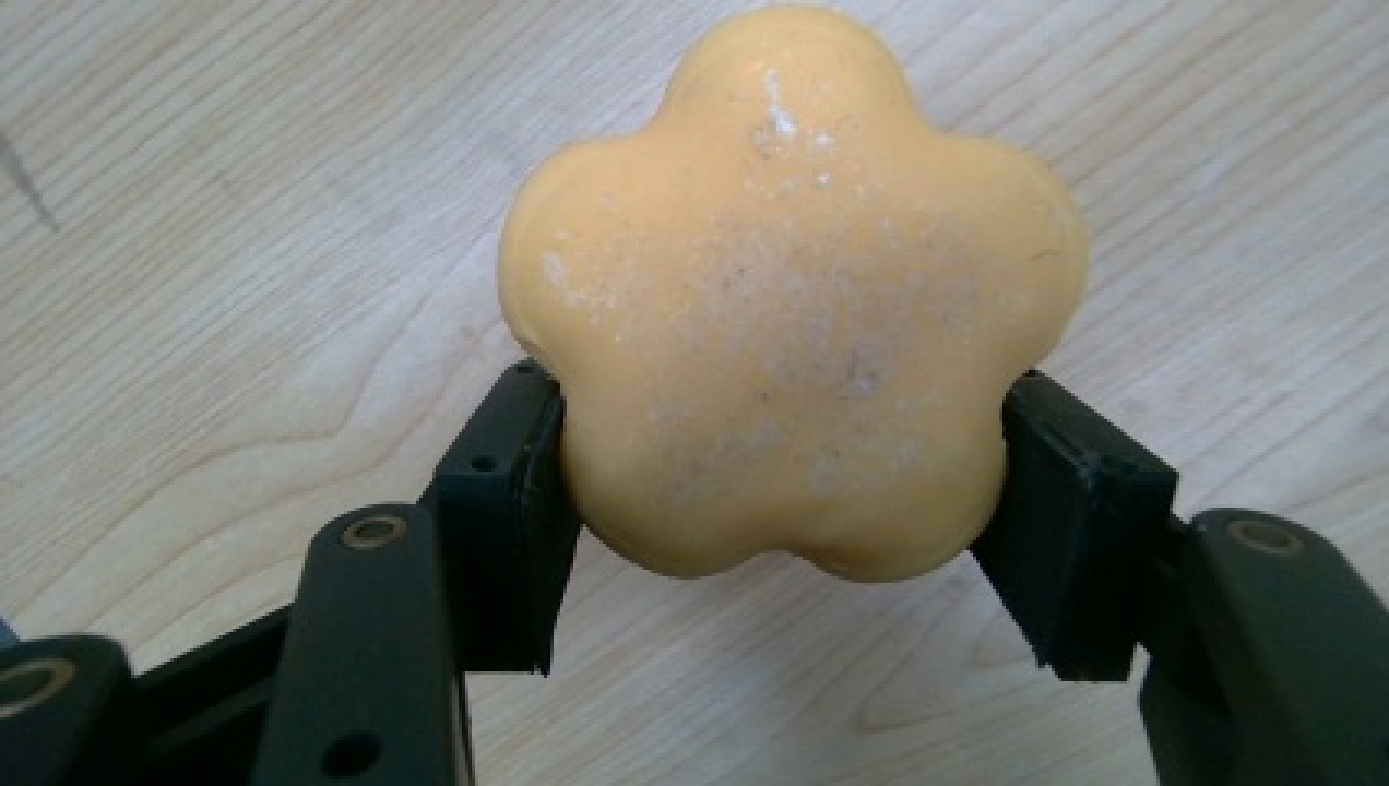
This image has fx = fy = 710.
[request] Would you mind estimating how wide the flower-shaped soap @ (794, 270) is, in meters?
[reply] 0.065m
